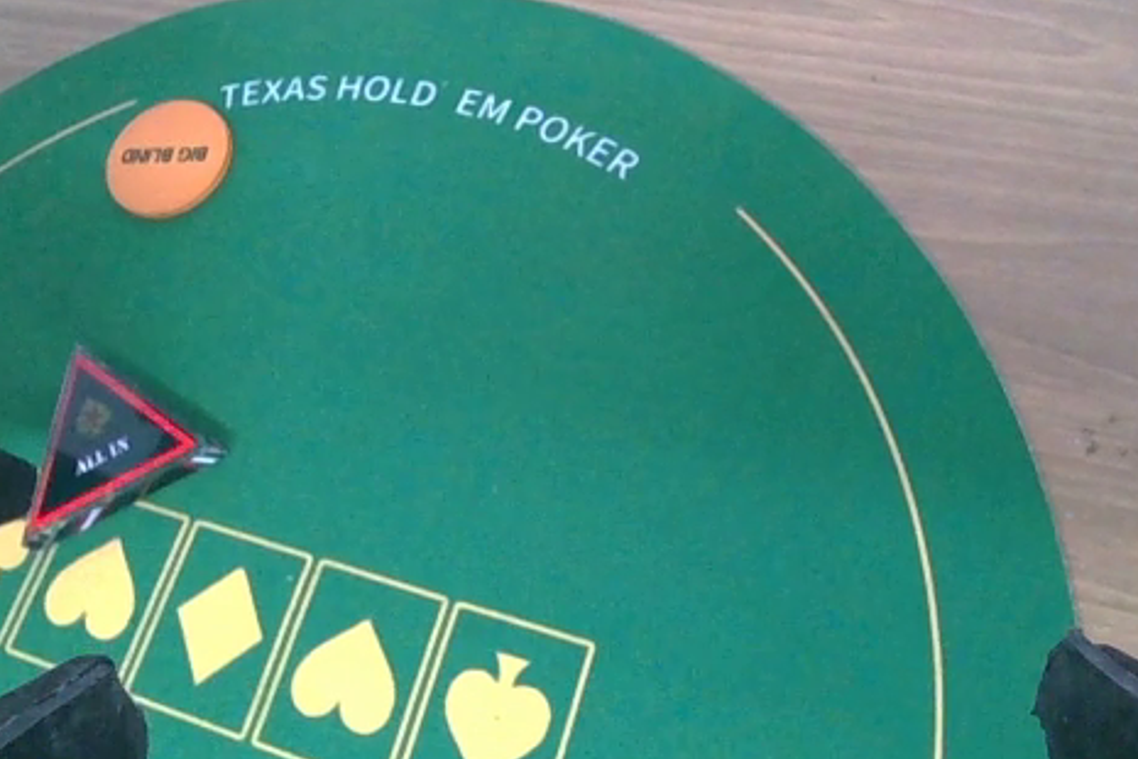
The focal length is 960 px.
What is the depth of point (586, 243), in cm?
31.3
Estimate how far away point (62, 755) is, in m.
0.081
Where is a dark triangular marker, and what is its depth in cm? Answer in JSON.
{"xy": [113, 449], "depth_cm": 30.3}
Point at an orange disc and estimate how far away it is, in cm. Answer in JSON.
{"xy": [170, 160], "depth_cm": 35.0}
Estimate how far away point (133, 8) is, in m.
0.388
